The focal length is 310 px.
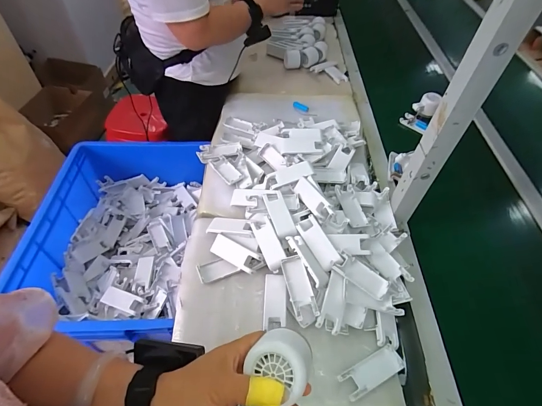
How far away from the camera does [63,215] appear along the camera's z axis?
2.524ft

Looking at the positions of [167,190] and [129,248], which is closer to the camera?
[129,248]

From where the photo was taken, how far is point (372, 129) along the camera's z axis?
0.888m

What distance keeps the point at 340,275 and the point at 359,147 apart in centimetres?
37.4

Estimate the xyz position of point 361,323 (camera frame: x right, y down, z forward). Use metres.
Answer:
(0.149, 0.199, 0.510)

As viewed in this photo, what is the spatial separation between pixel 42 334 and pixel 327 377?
37.8cm

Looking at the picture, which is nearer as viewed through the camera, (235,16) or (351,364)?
(351,364)

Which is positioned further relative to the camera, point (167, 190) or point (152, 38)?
point (167, 190)

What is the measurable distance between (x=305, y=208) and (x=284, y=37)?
2.679 feet

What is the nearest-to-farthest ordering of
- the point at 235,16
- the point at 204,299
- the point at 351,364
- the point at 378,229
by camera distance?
the point at 351,364, the point at 204,299, the point at 378,229, the point at 235,16

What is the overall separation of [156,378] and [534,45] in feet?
5.380

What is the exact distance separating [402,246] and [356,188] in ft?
0.501

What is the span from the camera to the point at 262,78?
103.6 cm

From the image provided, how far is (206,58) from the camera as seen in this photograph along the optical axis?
0.819m

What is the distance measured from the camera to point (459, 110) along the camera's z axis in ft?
1.520

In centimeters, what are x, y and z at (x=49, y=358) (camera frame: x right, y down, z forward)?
(-21.4, 15.1, 29.7)

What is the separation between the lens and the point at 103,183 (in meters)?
0.941

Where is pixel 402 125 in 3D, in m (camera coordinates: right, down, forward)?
(0.385, -0.225, 0.910)

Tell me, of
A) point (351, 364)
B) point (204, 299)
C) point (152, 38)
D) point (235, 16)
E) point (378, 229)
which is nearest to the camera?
point (351, 364)

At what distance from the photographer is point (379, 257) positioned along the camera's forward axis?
1.874 feet

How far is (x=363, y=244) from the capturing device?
577 millimetres

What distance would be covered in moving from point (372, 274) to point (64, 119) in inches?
72.30

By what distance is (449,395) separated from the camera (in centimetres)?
47.2
